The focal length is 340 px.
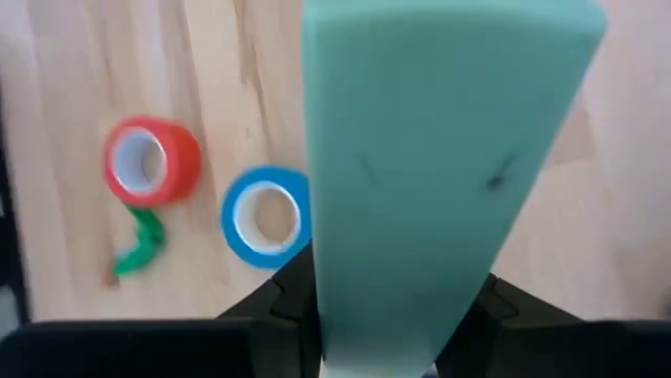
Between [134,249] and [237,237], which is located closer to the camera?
[237,237]

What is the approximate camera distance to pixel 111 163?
227 mm

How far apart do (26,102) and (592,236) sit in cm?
42.0

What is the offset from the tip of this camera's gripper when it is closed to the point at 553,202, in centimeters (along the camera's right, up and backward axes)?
(11.3, 1.2, -8.2)

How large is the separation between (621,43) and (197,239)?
0.937 ft

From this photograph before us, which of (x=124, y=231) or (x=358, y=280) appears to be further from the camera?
(x=124, y=231)

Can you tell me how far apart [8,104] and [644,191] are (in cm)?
45.7

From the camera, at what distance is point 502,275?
197 millimetres

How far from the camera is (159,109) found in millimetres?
249

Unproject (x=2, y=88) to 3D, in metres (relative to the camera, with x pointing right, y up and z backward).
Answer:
(-0.280, 0.086, -0.283)

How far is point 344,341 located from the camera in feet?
0.248

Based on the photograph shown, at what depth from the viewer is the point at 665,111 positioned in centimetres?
17.8

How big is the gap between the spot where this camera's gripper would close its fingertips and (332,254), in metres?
0.053

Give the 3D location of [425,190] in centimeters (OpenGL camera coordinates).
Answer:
(1.3, 0.0, -4.9)

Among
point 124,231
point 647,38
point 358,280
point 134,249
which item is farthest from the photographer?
point 124,231

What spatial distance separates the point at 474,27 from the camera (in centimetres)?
3.5

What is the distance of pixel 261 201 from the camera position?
0.230 metres

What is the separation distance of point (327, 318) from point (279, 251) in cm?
13.5

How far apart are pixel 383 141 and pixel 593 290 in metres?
0.207

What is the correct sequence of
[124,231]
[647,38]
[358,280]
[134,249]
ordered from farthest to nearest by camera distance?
[124,231]
[134,249]
[647,38]
[358,280]

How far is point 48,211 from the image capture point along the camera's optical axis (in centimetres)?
27.3

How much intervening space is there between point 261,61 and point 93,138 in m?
0.150

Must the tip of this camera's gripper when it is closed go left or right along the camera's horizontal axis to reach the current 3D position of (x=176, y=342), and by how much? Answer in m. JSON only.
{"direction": "left", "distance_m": 0.027}

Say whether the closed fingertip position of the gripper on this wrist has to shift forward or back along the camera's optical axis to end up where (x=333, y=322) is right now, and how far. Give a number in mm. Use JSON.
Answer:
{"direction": "back", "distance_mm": 38}

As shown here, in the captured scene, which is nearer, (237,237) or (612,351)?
(612,351)

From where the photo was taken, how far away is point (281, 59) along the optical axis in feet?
0.745

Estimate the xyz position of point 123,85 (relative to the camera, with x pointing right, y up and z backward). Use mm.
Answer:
(-162, 80, -256)
